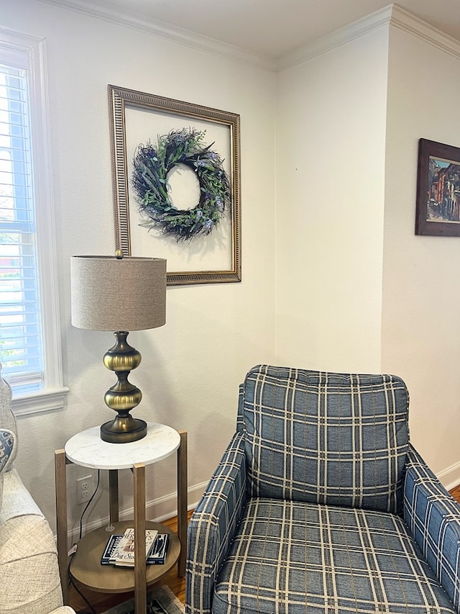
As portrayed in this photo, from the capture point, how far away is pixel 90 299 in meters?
1.67

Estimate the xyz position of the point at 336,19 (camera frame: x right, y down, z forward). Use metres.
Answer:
(0.50, -1.36, 2.18)

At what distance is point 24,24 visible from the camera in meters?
1.85

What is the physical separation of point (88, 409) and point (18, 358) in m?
0.40

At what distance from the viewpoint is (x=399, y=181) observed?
7.40 ft

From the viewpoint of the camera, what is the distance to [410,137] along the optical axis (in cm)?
228

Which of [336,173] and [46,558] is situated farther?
[336,173]

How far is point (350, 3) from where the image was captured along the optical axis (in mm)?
2045

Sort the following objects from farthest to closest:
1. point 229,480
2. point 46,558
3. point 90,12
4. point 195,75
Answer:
point 195,75, point 90,12, point 229,480, point 46,558

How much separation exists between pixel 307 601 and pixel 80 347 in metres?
1.39

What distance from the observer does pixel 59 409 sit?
207 cm

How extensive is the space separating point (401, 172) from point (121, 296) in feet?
4.96

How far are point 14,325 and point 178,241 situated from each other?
0.88 meters

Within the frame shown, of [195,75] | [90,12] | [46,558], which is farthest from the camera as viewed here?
[195,75]

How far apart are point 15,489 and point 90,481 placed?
2.40 ft

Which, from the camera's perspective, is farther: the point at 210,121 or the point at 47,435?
the point at 210,121

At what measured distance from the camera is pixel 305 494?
1.71m

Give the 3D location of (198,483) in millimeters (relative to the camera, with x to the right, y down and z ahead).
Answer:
(-176, 993, 2592)

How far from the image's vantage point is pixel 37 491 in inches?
79.9

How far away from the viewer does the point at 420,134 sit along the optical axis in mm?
2326

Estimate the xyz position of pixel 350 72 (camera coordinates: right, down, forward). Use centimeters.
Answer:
(60, -117, 230)

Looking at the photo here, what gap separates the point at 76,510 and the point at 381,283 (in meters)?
1.81

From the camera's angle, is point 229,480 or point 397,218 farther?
point 397,218
